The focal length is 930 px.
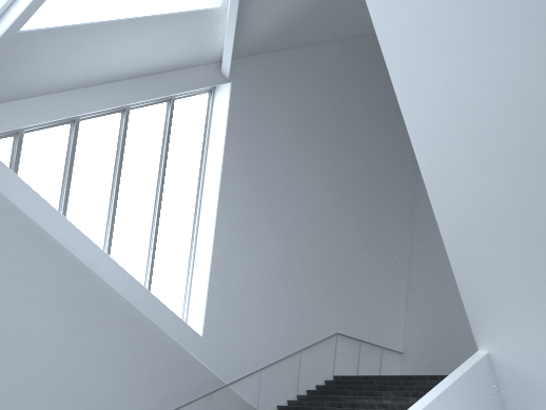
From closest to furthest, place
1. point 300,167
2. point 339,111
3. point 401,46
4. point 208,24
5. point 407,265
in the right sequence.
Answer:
point 401,46 → point 208,24 → point 300,167 → point 339,111 → point 407,265

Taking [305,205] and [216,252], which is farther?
[305,205]

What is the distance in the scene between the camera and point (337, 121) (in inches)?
986

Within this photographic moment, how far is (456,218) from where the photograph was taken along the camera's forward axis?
51.3ft

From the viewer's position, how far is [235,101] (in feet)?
71.2

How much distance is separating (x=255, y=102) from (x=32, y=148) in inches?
252

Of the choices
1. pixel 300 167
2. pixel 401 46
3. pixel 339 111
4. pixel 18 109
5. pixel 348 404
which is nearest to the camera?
pixel 401 46

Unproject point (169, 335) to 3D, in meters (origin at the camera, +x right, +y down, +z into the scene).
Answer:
(-2.16, 2.72, 19.28)

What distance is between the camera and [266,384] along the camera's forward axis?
21.7 metres

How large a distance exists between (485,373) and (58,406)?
7.92 metres

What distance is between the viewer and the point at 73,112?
17.7 m

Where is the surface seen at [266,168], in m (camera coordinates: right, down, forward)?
(-0.17, -0.87, 22.42)

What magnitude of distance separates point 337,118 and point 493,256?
33.3 feet

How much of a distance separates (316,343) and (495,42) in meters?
12.4

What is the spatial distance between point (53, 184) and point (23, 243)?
1825 millimetres

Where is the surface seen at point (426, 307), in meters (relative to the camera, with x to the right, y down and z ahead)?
(4.27, 2.88, 26.55)

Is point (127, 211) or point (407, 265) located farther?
point (407, 265)

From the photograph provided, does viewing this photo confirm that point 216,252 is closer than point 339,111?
Yes

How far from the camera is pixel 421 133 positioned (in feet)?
48.8

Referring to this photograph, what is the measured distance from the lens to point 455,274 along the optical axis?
55.0 ft

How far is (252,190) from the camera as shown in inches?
863

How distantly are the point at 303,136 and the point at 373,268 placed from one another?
455 centimetres

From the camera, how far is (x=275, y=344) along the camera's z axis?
72.7ft
